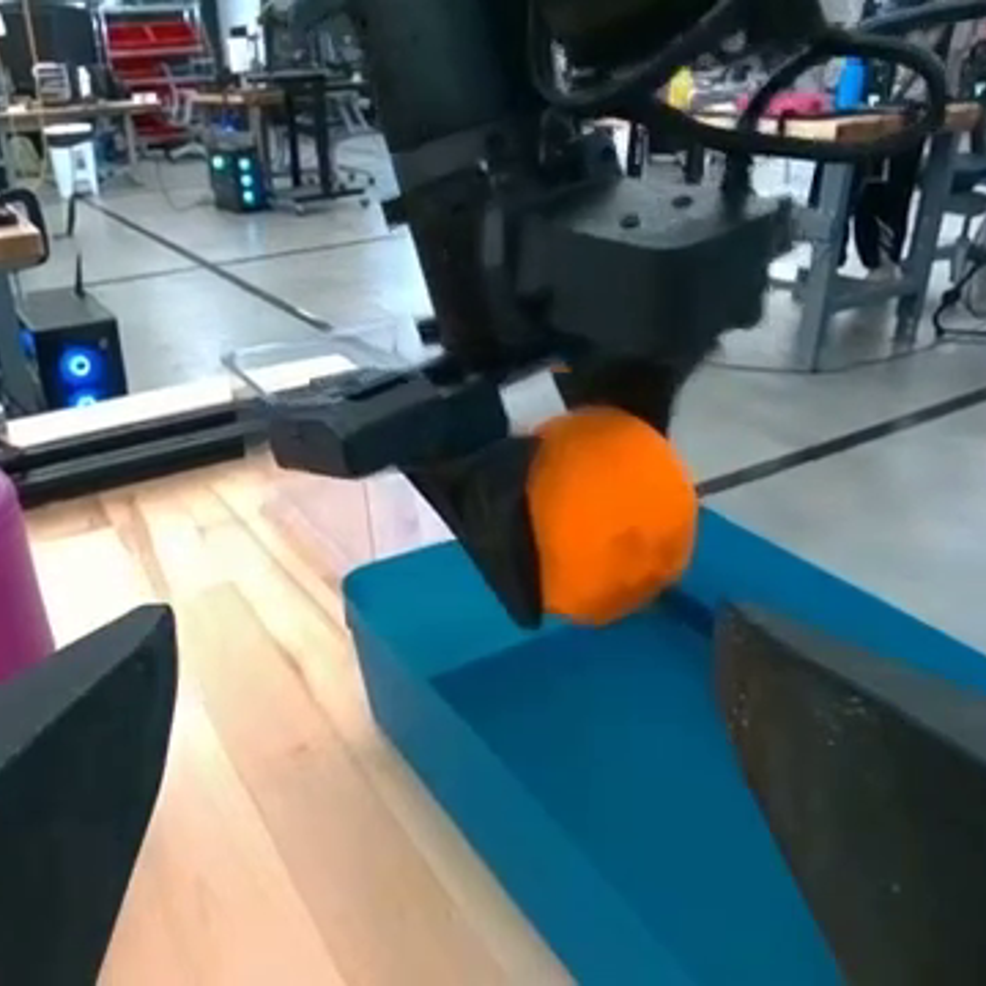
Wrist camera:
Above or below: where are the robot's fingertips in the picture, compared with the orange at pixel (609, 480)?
In the picture, the robot's fingertips are below the orange at pixel (609, 480).

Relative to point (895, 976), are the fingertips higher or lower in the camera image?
The fingertips are higher in the camera image.

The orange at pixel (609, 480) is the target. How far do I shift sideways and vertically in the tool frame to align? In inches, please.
Shift 2.7in to the right and 1.9in down.

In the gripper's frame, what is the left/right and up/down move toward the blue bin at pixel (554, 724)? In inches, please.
Shift 2.8in to the right and 7.2in down.

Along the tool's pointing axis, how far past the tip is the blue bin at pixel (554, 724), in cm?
Roughly 23.9cm ahead of the tips.

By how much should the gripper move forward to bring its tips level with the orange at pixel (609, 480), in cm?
About 18.3cm, forward only.

